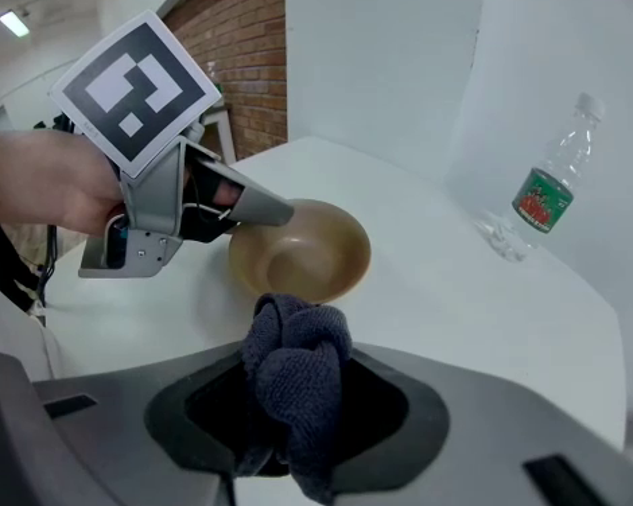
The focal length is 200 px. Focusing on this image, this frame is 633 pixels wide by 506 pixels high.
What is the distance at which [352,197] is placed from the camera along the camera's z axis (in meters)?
0.309

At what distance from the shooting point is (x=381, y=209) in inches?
11.59

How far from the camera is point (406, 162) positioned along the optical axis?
1.254 ft

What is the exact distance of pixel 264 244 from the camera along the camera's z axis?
20.0 cm

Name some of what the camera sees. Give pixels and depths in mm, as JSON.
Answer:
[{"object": "bowl", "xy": [311, 250], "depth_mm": 212}, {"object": "cloth", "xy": [298, 380], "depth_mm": 72}]

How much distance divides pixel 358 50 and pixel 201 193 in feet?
1.377

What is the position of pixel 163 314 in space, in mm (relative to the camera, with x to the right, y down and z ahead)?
(-150, 64, 168)

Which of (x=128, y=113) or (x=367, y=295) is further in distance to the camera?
(x=367, y=295)

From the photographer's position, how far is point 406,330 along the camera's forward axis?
18.5 centimetres

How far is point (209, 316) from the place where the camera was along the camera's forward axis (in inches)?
6.90

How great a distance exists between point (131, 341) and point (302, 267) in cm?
18.8

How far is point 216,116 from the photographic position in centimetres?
87.9

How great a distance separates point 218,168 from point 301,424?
13.6 cm

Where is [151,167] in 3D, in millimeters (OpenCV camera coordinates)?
(-75, -38, 71)

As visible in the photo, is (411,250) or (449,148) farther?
(449,148)

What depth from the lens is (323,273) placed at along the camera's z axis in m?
0.199

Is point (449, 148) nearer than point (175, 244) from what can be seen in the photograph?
No

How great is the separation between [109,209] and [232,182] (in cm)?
7.9
